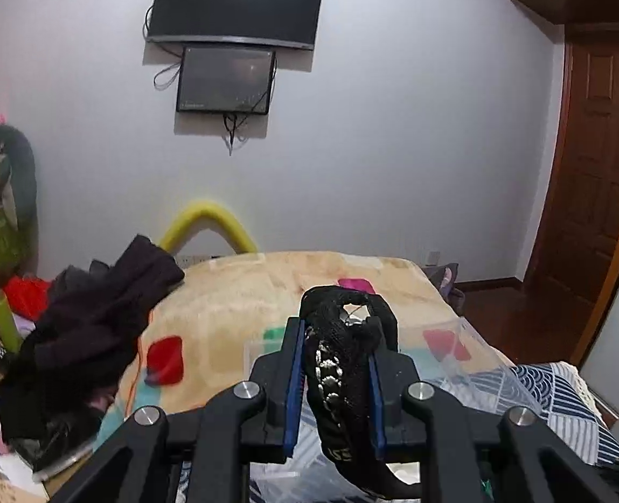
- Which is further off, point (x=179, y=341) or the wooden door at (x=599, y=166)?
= wooden door at (x=599, y=166)
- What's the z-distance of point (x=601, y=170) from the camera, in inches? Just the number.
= 54.1
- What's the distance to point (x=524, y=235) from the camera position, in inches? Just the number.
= 80.8
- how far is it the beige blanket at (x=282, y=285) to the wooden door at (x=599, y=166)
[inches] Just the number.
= 79.3
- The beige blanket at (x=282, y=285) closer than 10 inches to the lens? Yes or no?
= No
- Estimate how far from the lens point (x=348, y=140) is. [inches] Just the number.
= 58.9
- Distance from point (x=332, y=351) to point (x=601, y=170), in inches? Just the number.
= 87.3
